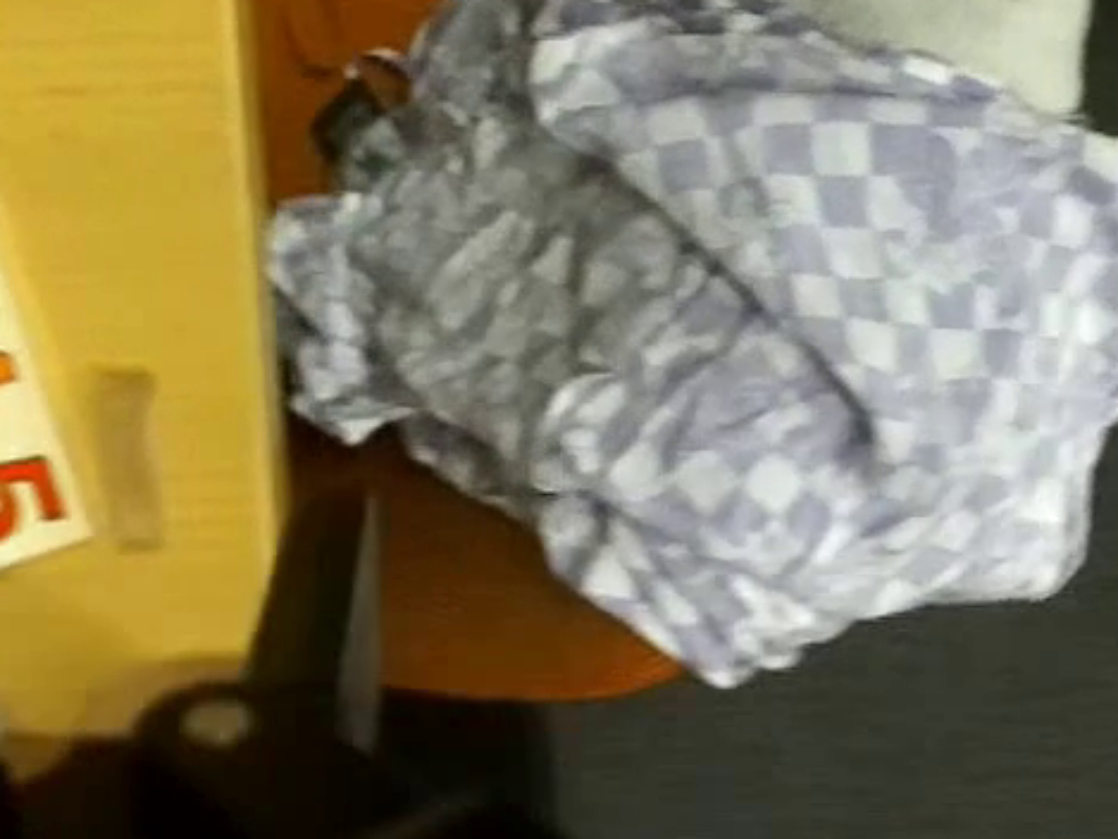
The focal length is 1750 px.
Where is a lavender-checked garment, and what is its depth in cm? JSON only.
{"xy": [740, 289], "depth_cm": 52.6}
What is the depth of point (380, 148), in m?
0.67
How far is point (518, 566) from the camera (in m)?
0.60
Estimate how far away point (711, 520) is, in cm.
51.2
